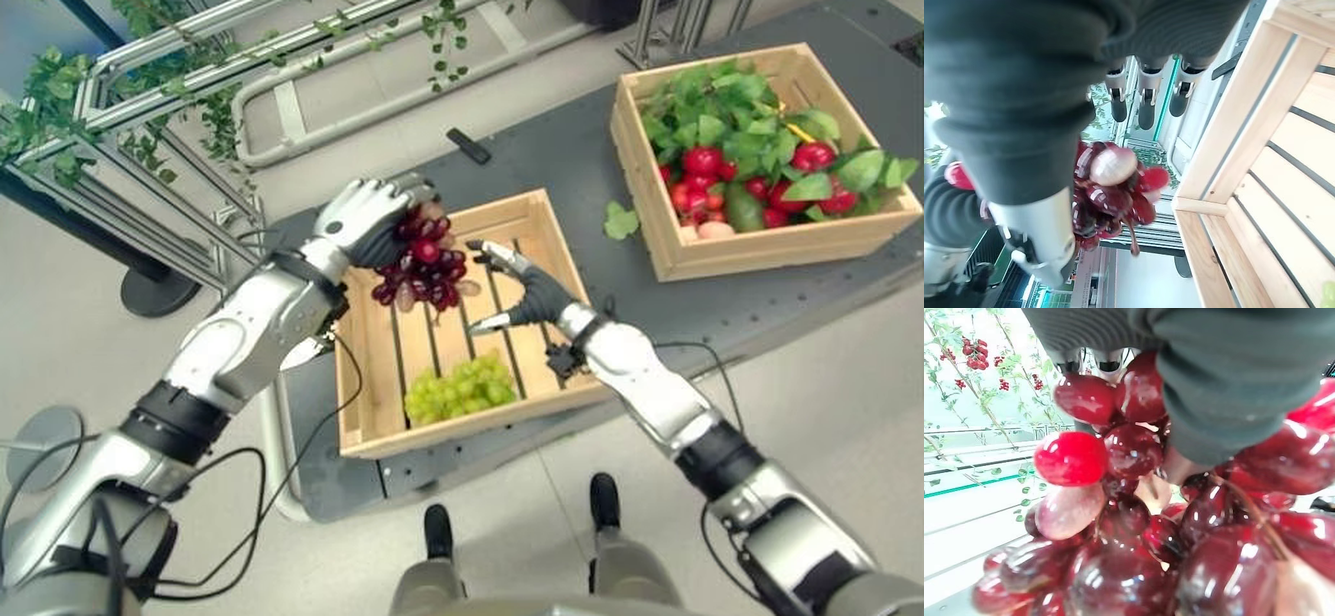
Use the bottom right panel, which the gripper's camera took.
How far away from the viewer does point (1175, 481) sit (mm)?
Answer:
86 millimeters
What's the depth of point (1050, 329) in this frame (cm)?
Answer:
7 centimeters
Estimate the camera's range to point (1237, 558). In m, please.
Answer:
0.07 meters
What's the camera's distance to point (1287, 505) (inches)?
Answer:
3 inches
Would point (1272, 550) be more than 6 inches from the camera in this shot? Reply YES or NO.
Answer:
NO
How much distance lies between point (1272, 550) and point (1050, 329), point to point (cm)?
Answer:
10 centimeters
